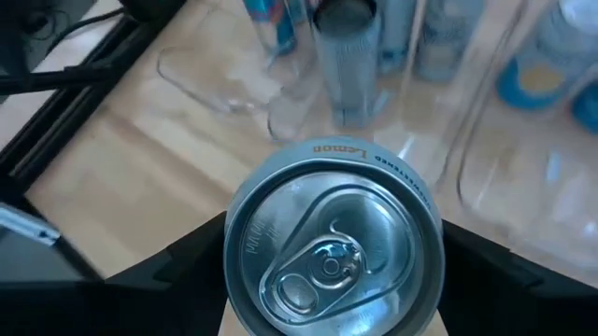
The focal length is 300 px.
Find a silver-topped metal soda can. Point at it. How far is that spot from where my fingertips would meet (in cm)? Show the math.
Where the fingertips would meet: pixel (329, 221), depth ≈ 10.9 cm
Silver-topped metal soda can: pixel (453, 15), depth ≈ 28.8 cm
Forward = object depth - fingertip depth = 28.8 - 10.9 = 17.9 cm
Right of the fingertips ≈ 13.7 cm
Down from the fingertips ≈ -16.7 cm
Straight-line distance = sqrt(forward^2 + right^2 + down^2) = sqrt(17.9^2 + 13.7^2 + (-16.7)^2) = 28.1 cm
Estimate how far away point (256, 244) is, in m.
0.084
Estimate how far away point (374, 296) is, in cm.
8.4
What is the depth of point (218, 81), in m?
0.463
